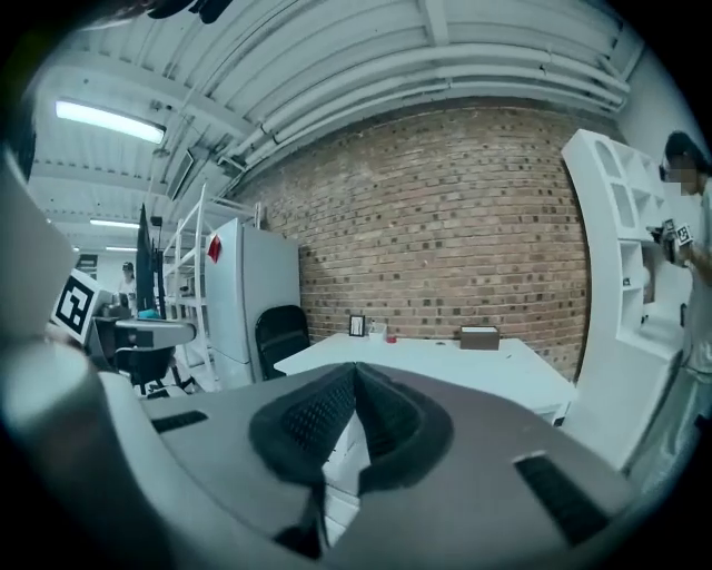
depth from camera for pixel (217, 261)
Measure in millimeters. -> Estimated at 863 millimeters.
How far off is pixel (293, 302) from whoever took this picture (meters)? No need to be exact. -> Roughly 1.18 meters.
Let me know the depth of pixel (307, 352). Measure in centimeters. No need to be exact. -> The camera is 87 centimeters from pixel (307, 352).
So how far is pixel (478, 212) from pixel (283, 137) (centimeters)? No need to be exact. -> Close to 165 centimeters.
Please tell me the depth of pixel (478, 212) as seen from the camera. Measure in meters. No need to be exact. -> Roughly 0.81 meters from the viewpoint.
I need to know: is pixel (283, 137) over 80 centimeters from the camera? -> yep
